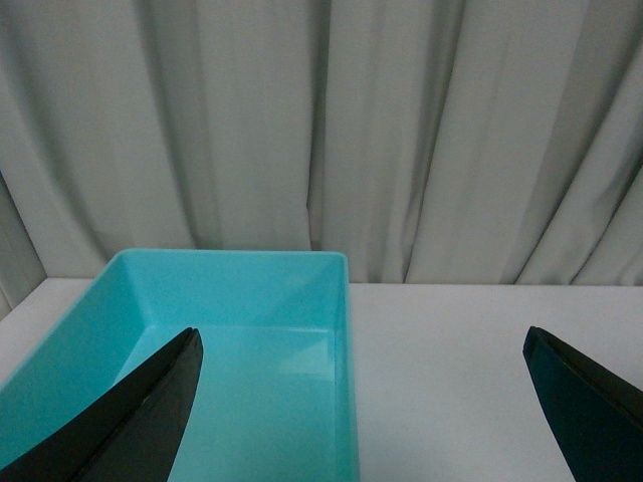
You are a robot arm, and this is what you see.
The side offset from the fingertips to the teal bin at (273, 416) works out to 0.052 metres left.
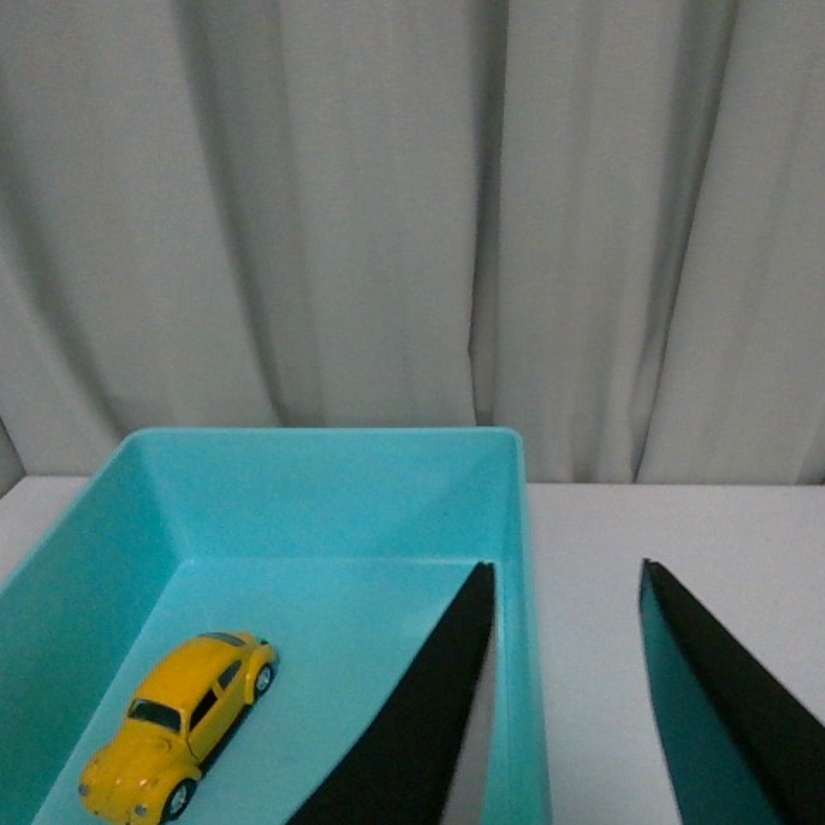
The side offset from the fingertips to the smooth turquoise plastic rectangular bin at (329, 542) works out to 0.119 metres left.
